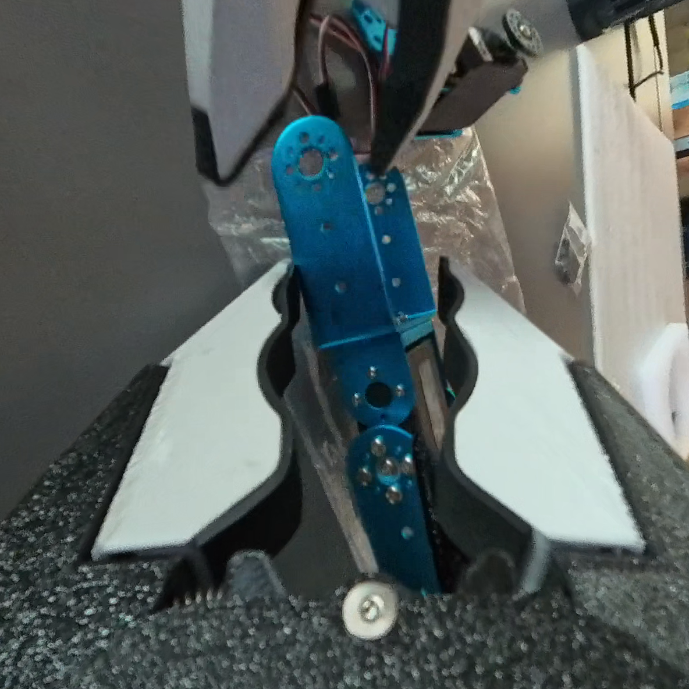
distance camera the point at x=388, y=78
Answer in a sentence. Answer: The camera sees the point at x=388, y=78 at a depth of 12.9 centimetres.
Depth-wise, which is further back, the point at x=318, y=236 or the point at x=444, y=252? Answer in a sentence. Answer: Comparing the point at x=318, y=236 with the point at x=444, y=252, the object at greater depth is the point at x=444, y=252.
The point at x=370, y=96 is how far from the camera? Answer in a sentence. Answer: From the viewpoint of this photo, the point at x=370, y=96 is 19.4 centimetres away.
How do the point at x=677, y=486 and the point at x=420, y=84 compare, which is closer to the camera? Answer in a sentence. Answer: Of the point at x=420, y=84 and the point at x=677, y=486, the one nearer the lens is the point at x=677, y=486.
